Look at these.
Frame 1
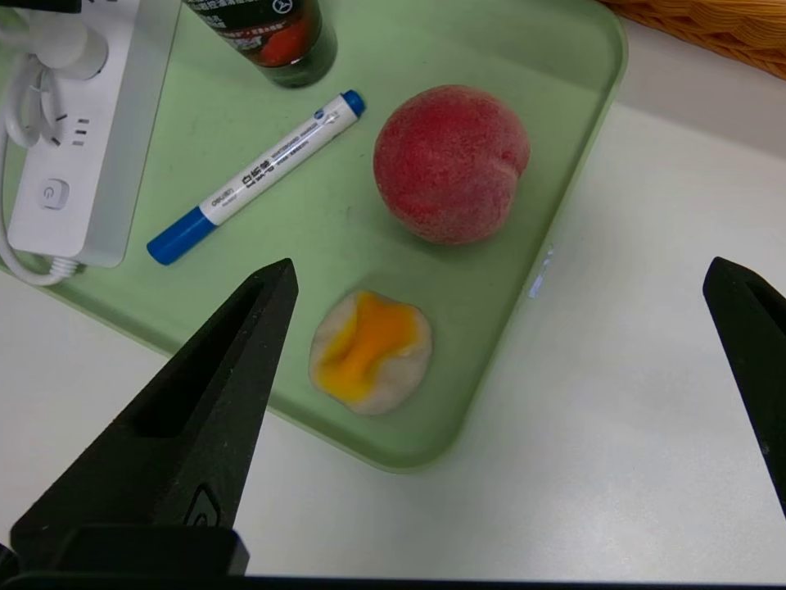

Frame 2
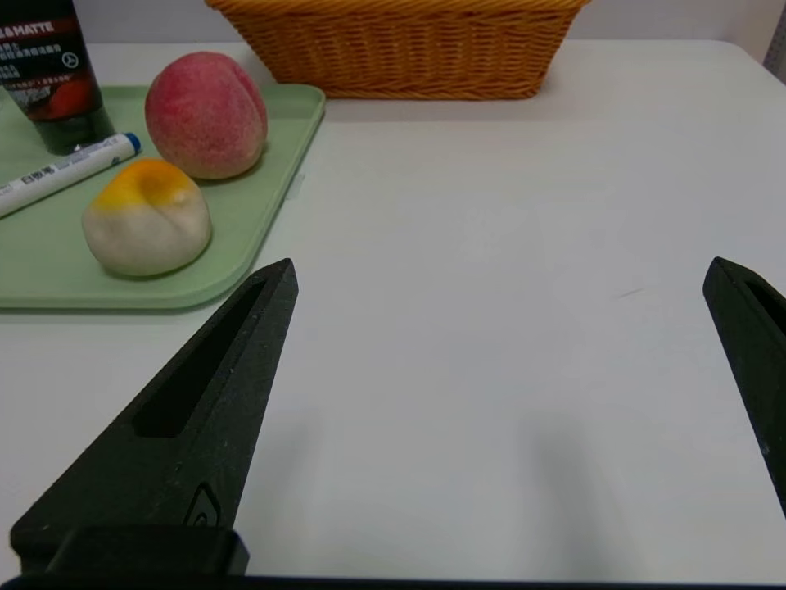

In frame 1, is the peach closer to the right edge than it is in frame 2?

yes

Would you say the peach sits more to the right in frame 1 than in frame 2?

yes

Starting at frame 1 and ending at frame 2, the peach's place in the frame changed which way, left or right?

left

